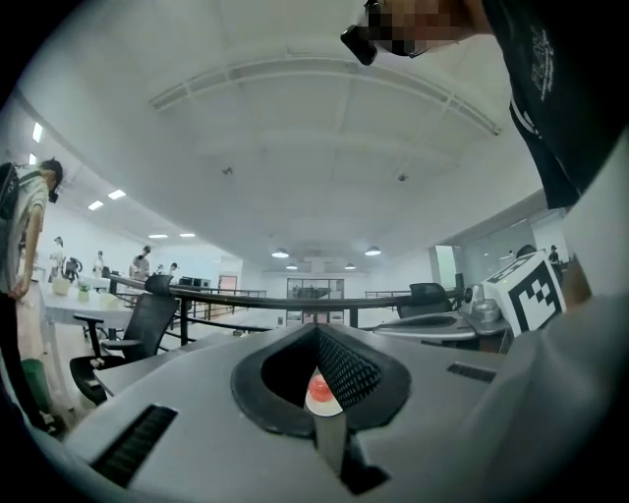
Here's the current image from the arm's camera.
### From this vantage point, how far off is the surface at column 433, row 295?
It's about 0.955 m away.

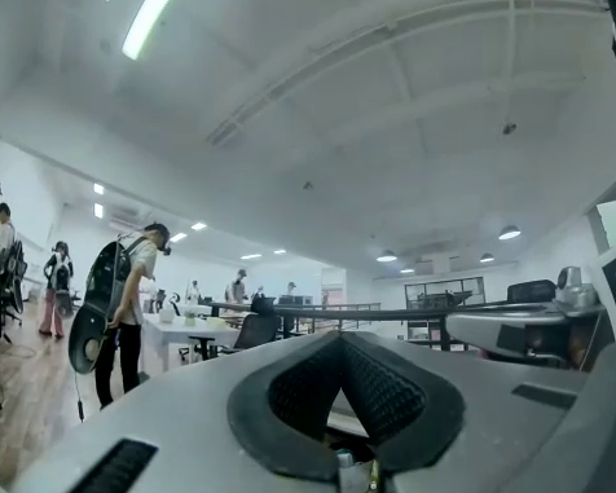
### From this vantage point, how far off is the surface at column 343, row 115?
It's about 2.424 m away.

